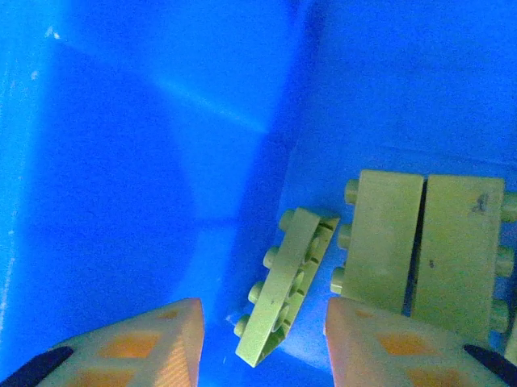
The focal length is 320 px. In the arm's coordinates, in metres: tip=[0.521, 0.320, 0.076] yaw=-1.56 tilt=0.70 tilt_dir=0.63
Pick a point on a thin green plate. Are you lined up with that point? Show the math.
Thin green plate: pixel (286, 284)
Spot straight below the gripper: (312, 286)
Offset right in the image ≈ -0.005 m
Offset up in the image ≈ 0.003 m
Image right, in the arm's axes = (cos(yaw), sin(yaw)) = (cos(-1.56), sin(-1.56)) = (0.011, -1.000)
Image up, in the arm's axes = (-sin(yaw), cos(yaw)) = (1.000, 0.011)
Move = offset right * image right + offset up * image up = -0.005 * (0.011, -1.000) + 0.003 * (1.000, 0.011) = (0.003, 0.005) m
Goal = tip + move = (0.521, 0.320) + (0.003, 0.005) = (0.524, 0.325) m
Distance to move = sqrt(0.003^2 + 0.005^2) = 0.006 m
Lined up (within 0.02 m)? 0.006 < 0.02, so yes
